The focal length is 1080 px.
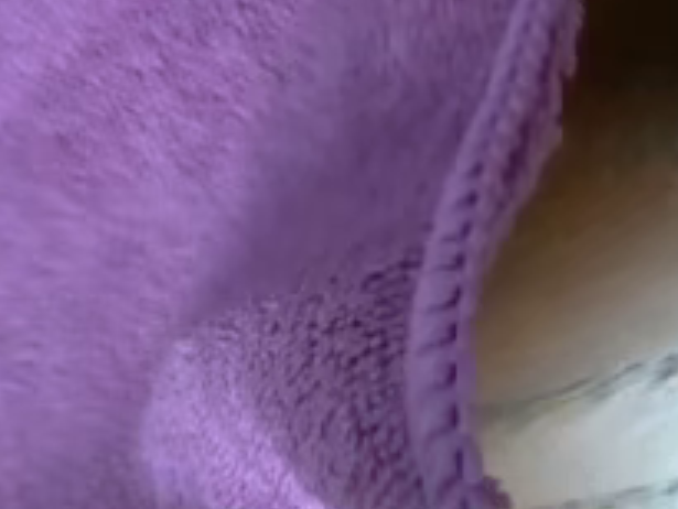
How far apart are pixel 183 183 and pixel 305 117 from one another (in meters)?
0.027

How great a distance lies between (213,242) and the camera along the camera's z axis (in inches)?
6.61

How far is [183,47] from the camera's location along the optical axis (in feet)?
0.538

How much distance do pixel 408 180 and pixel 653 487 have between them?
56 millimetres

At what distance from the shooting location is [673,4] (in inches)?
5.00

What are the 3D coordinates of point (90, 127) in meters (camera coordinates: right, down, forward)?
(-0.039, -0.020, 0.177)

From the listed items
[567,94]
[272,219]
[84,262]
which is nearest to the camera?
[567,94]

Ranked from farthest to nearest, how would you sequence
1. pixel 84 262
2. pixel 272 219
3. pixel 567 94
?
1. pixel 84 262
2. pixel 272 219
3. pixel 567 94

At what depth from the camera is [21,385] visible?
0.653 ft

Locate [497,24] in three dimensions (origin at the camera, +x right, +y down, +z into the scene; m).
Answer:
(0.020, -0.028, 0.133)

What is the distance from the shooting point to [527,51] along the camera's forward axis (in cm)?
12.8

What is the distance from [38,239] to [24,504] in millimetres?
53

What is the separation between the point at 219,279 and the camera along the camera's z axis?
0.545 feet

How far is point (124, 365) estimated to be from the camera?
0.605 feet

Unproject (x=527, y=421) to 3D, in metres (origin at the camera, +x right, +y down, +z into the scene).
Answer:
(0.028, 0.024, 0.154)

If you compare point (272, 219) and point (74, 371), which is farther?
point (74, 371)

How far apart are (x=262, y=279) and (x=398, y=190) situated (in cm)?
2.8

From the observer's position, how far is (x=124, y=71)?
0.559 ft

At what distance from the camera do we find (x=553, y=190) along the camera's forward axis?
141 millimetres

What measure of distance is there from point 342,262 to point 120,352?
56 mm

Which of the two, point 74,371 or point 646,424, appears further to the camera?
point 74,371

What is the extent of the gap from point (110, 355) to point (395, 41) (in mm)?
77
